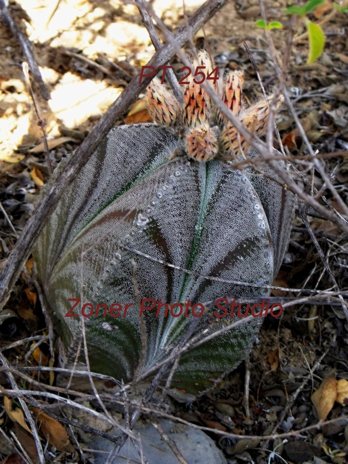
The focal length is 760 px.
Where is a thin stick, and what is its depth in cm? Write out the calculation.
Location: (141, 322)
Edge pixels: (132, 259), (136, 380)
Apparent size = sqrt((136 - 132)**2 + (380 - 259)**2) = 121 px
Real size ~ 6.9 cm
Depth = focal length * real size / apparent size = 760 * 6.9 / 121 = 43.3 cm
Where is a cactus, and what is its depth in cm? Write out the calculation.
Location: (161, 236)
Edge pixels: (105, 372), (231, 78)
Apparent size = sqrt((231 - 105)**2 + (372 - 78)**2) = 320 px
Real size ~ 20.2 cm
Depth = focal length * real size / apparent size = 760 * 20.2 / 320 = 48.0 cm
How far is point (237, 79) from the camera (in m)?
0.469
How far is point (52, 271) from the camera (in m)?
0.522
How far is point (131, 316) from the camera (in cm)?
48.4
